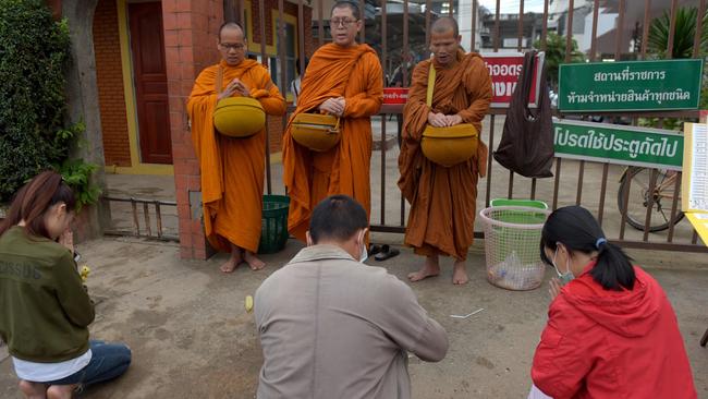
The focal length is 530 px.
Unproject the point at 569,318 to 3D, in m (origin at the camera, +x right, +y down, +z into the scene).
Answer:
(0.66, 0.36, 1.62)

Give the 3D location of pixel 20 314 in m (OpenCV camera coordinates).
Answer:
(-1.31, 0.45, 2.09)

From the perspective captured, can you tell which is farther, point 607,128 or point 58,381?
point 607,128

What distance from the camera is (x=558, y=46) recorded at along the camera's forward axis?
2638cm

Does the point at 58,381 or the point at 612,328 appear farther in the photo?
the point at 58,381

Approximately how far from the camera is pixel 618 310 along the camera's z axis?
1565 millimetres

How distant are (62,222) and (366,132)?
221 centimetres

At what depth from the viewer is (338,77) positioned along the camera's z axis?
3.69m

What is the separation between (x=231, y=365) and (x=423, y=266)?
1.81 m

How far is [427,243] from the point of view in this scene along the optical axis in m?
3.77

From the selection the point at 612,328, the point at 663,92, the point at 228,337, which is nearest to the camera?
the point at 612,328

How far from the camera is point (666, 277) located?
397 cm

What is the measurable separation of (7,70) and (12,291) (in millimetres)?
2684

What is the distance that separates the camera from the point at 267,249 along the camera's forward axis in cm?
451

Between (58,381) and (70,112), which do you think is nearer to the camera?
(58,381)

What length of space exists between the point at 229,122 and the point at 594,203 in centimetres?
507

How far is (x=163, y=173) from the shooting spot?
795 cm

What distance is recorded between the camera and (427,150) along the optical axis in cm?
340

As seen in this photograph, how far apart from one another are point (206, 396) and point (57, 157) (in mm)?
2963

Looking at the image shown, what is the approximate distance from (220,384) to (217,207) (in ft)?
5.31

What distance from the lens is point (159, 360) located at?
9.54 ft

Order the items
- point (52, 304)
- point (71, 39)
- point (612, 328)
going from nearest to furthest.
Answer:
1. point (612, 328)
2. point (52, 304)
3. point (71, 39)

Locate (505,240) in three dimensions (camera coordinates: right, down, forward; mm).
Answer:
(1033, 278, 3625)
